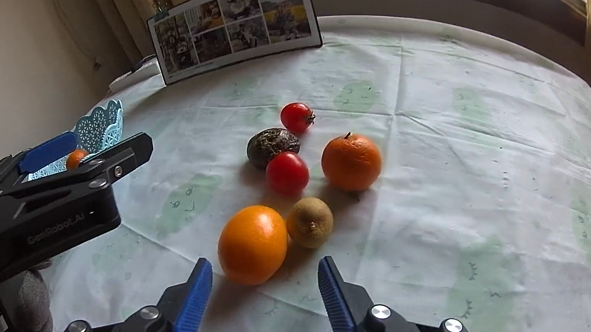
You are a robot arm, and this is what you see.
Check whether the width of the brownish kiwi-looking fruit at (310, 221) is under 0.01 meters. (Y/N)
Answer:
N.
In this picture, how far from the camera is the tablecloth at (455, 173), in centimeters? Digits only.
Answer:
14.4
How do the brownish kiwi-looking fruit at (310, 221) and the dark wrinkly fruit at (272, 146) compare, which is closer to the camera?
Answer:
brownish kiwi-looking fruit
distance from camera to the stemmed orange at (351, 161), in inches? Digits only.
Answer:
5.7
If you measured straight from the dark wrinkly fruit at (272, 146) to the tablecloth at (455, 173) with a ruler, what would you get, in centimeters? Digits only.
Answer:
13.7
